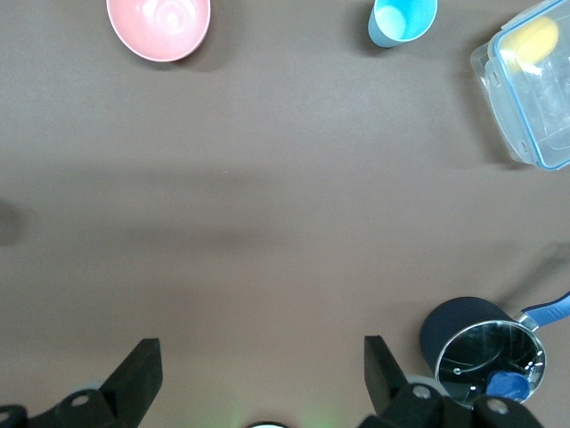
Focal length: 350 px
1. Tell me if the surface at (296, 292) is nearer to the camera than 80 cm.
yes
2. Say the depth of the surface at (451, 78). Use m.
About 0.509 m.
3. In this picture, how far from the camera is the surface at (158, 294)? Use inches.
It's 23.7 in away.
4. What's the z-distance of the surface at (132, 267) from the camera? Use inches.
It's roughly 23.2 in from the lens.
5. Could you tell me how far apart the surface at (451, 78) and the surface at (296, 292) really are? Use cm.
Looks like 41.6 cm.
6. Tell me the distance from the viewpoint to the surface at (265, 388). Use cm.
About 64.8 cm.
